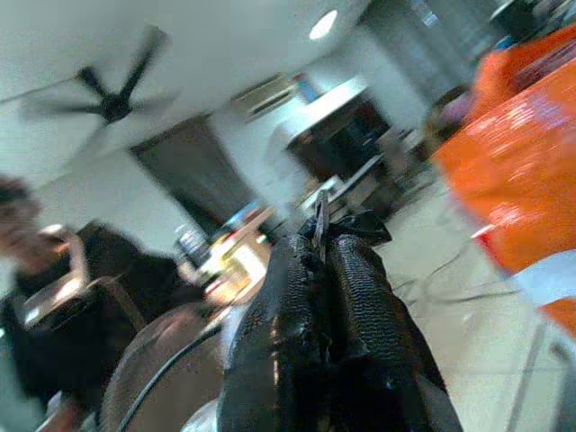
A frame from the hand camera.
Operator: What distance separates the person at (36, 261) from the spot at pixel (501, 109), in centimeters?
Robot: 99.7 centimeters
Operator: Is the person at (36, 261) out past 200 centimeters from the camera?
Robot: no
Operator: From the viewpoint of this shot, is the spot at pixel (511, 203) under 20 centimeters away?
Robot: no
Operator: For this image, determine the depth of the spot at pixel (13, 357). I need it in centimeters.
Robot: 86.1 centimeters
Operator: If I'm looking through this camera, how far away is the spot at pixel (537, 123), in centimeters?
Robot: 22.8 centimeters
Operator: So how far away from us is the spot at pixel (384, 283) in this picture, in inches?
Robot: 2.9 inches
